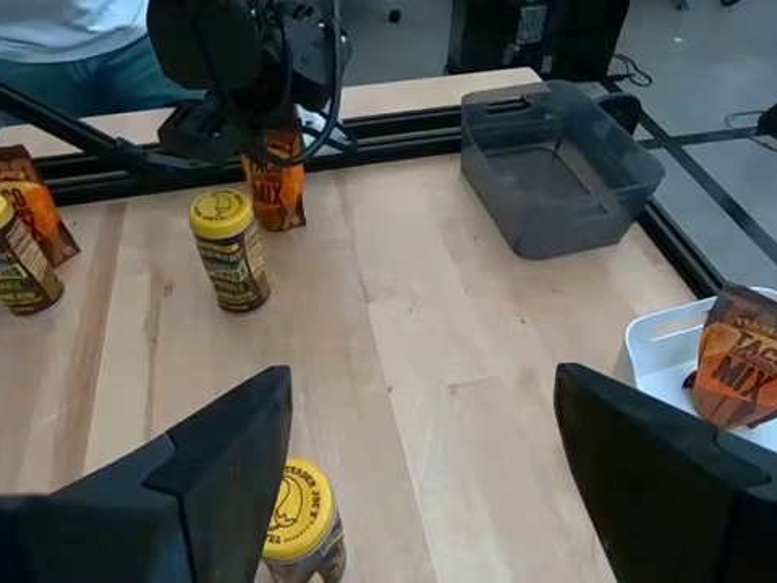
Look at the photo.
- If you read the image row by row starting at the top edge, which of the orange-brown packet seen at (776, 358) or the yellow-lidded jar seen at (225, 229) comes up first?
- The yellow-lidded jar
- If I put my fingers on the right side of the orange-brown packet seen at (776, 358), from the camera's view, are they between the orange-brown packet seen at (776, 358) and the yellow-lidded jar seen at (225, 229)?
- No
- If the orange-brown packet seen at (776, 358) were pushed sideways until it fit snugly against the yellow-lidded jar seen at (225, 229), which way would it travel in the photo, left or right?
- Left
